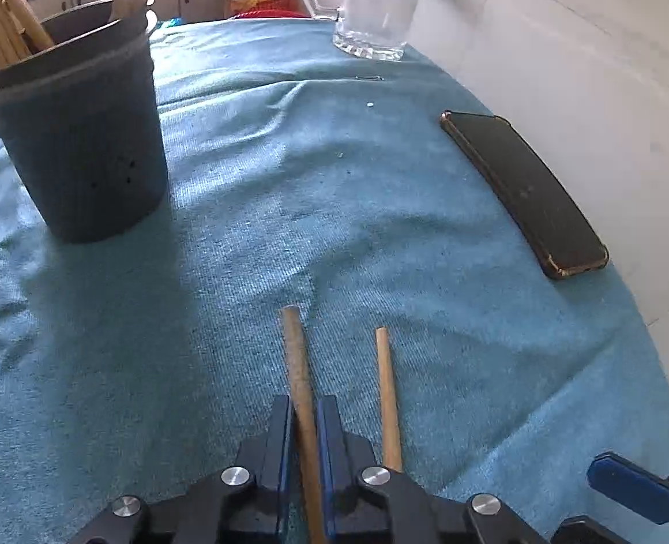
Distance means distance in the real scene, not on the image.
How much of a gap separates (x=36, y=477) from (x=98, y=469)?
0.03 m

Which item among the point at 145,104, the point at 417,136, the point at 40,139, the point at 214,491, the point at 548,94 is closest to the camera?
the point at 214,491

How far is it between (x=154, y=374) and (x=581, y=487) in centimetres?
20.7

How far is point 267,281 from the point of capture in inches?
5.99

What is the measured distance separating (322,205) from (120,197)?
0.10m

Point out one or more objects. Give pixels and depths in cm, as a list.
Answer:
- dark grey holder (78, 121): 9.7 cm
- blue cloth (251, 231): 16.7 cm
- phone (528, 190): 22.8 cm

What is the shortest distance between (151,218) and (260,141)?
84 mm

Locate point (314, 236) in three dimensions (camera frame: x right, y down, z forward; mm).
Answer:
(-9, -17, 171)

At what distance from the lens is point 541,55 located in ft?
1.09

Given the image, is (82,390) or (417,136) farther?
(417,136)

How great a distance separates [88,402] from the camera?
0.347 ft

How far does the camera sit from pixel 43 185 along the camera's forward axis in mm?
110

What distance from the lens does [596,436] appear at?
0.14m

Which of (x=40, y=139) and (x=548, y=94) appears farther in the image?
(x=548, y=94)

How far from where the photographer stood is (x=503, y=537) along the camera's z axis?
5.1cm

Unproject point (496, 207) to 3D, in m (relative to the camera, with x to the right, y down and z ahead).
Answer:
(0.109, -0.045, 0.218)

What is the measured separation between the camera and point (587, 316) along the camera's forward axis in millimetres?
183

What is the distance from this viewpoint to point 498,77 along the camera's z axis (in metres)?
0.41
